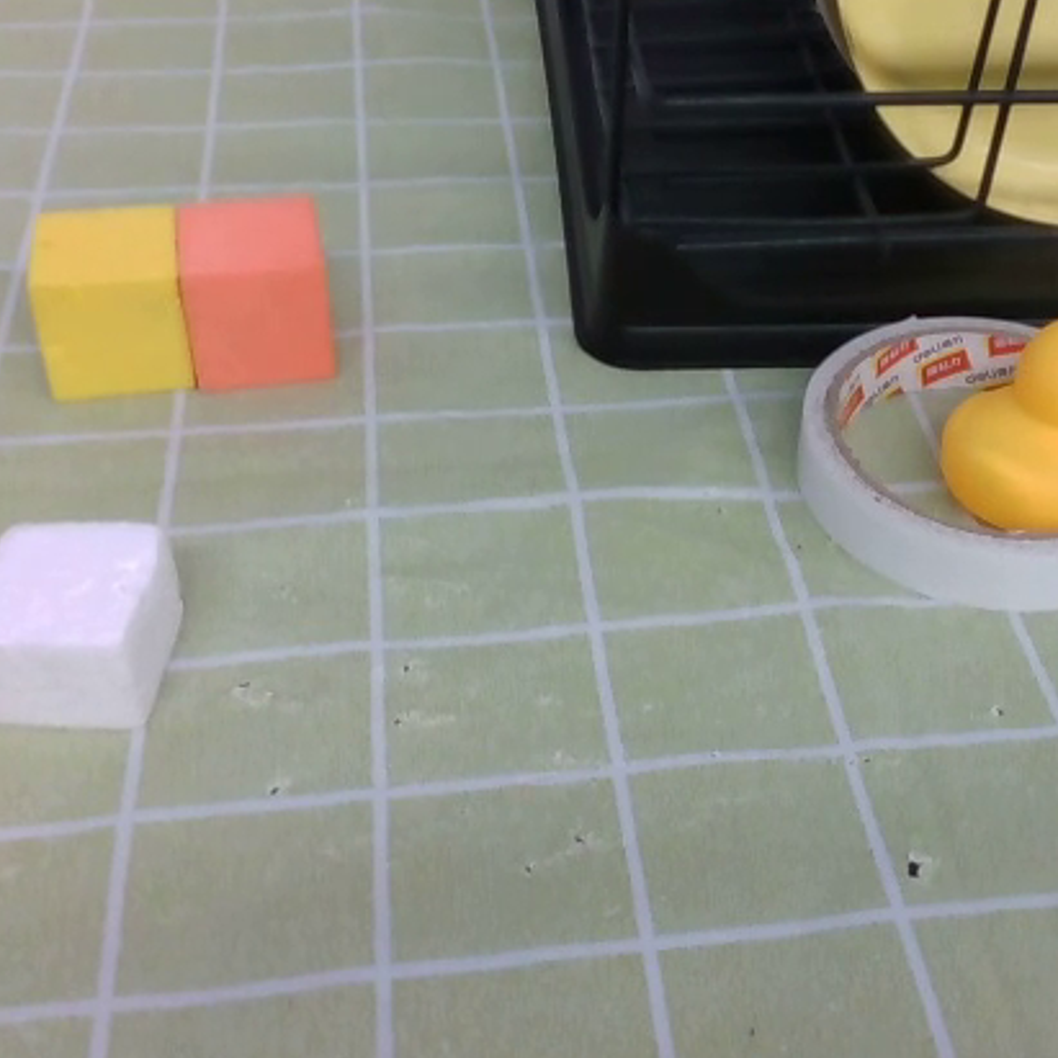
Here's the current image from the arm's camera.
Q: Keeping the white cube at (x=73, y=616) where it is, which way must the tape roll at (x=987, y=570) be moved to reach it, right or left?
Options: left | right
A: left
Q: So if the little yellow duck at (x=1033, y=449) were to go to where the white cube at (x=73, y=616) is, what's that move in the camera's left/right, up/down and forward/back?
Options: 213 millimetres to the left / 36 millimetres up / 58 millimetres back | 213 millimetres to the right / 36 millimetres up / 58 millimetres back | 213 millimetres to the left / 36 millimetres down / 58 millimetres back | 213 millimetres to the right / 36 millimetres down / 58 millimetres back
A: 213 millimetres to the left / 36 millimetres down / 58 millimetres back
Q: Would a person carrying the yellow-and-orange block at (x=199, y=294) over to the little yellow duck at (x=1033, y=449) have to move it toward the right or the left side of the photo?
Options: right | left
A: right
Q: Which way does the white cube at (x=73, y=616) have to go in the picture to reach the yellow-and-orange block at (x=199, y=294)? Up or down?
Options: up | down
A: up
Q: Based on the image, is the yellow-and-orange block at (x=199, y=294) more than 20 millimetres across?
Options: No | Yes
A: Yes
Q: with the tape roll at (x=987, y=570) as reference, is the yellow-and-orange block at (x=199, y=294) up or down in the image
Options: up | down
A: up
